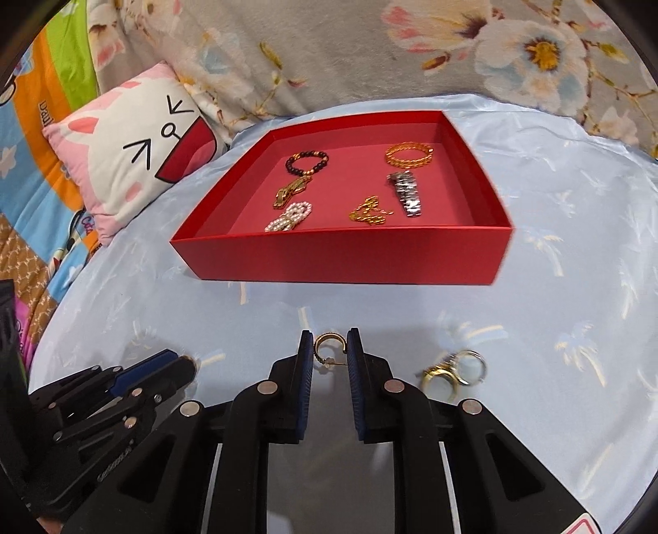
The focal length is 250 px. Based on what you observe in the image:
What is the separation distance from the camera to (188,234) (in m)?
0.194

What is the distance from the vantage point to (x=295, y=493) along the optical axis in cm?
9.2

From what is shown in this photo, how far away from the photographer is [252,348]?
0.155 meters

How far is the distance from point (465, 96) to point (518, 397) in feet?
1.424

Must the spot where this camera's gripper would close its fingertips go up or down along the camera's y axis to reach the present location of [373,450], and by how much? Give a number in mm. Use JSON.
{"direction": "down", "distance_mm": 49}

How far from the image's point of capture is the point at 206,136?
46.5 centimetres

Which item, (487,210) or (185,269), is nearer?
(487,210)

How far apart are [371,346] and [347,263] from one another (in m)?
0.052

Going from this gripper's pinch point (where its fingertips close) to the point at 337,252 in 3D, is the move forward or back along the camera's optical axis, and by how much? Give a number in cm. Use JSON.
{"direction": "forward", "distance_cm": 2.1}

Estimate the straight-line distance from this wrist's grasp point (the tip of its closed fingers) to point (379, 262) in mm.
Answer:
56

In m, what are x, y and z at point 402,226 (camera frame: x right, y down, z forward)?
(0.037, -0.025, 0.126)

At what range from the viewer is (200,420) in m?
0.060

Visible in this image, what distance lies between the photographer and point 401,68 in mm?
309

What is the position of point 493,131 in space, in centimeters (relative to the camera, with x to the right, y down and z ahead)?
(22.0, -19.7, 25.0)

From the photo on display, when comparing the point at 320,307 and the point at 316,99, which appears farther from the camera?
the point at 316,99

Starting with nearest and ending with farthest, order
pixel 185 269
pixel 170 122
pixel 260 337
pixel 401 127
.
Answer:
pixel 260 337 < pixel 185 269 < pixel 401 127 < pixel 170 122

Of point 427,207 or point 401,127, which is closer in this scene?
point 427,207

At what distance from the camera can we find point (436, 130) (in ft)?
0.889

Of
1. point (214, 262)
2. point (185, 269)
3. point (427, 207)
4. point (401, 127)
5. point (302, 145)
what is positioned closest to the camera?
point (214, 262)

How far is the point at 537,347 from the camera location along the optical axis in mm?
110

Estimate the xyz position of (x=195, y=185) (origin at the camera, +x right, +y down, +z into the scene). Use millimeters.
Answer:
(-237, -160, 380)

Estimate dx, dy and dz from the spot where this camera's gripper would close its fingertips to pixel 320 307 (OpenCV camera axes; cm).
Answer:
(-0.8, -1.6, 3.6)

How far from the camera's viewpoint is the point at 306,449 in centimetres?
10.8

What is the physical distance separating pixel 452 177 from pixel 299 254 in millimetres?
186

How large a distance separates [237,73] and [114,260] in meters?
0.427

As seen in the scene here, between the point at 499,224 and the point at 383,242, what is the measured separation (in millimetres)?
75

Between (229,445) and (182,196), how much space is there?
433mm
